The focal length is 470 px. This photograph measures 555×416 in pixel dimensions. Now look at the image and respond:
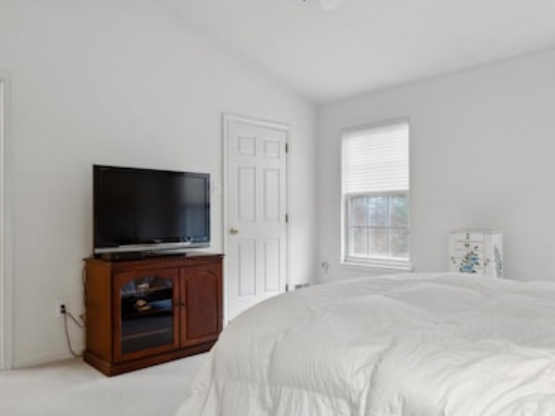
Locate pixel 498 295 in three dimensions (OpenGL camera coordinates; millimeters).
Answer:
(978, -385, -2027)

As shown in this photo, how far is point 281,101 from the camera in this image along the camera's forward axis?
5.15m

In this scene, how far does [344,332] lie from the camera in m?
1.54

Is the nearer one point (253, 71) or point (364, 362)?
point (364, 362)

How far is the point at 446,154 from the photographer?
432 centimetres

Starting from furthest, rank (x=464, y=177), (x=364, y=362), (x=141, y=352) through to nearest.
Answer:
(x=464, y=177) > (x=141, y=352) > (x=364, y=362)

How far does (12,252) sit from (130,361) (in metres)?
1.15

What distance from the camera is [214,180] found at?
14.9 feet

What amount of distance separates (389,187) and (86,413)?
3435 millimetres

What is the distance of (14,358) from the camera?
133 inches

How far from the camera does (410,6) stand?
3.56m

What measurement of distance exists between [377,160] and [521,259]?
1.76 meters

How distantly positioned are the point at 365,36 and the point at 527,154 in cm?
168

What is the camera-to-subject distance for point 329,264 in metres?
5.38

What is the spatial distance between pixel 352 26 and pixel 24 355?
361 cm

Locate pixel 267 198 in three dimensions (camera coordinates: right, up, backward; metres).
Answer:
(-0.11, 0.10, -4.99)

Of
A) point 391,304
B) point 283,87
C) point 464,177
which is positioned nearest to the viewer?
point 391,304

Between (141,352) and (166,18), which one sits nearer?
(141,352)

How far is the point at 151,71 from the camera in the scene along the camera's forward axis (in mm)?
4128

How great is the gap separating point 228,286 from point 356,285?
8.41 feet

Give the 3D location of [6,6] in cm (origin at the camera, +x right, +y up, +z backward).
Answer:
(-192, 143, -338)

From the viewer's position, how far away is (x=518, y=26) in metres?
3.48
